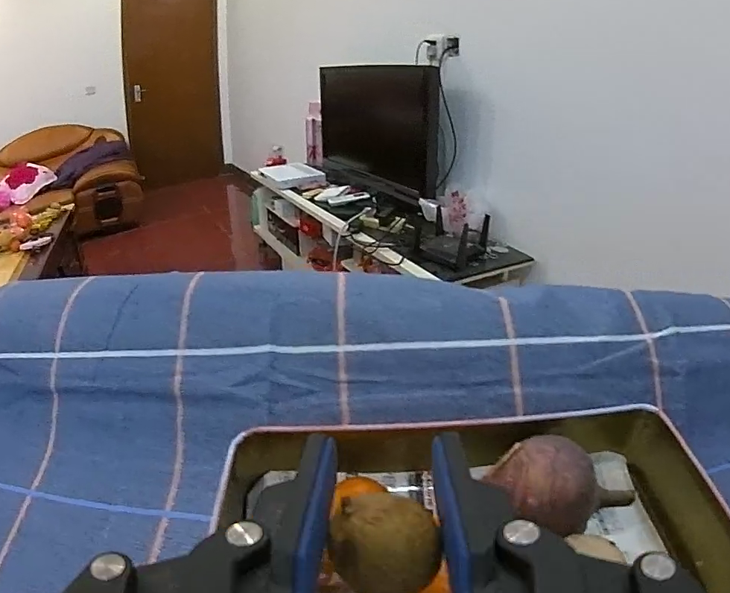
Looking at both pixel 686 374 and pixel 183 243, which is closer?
pixel 686 374

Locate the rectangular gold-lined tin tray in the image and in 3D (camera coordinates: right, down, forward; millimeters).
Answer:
(722, 538), at (145, 95, 122)

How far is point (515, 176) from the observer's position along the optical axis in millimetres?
1313

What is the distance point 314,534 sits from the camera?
0.080 meters

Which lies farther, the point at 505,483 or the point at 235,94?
the point at 235,94

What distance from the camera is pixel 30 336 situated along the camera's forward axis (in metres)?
0.240

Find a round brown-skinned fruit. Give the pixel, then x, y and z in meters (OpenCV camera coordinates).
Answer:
(382, 547), at (0.003, 0.054, 0.088)

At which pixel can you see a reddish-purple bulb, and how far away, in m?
(548,485), 0.150 m

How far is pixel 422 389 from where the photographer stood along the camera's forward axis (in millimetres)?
226

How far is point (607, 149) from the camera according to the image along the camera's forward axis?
3.319ft

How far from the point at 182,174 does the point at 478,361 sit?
4320 millimetres

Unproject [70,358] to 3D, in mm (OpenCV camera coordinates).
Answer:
(-179, 34, 233)

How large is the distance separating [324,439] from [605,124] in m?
1.182

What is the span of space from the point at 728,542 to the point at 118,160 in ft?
11.931

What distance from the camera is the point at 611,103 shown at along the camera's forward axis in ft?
3.139

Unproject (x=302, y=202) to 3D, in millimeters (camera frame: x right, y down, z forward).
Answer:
(-251, -377, 1786)

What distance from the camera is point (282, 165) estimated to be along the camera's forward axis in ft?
7.237

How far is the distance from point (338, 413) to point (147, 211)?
364.1cm

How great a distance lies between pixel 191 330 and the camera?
24.0cm

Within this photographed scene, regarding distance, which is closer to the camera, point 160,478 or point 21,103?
point 160,478
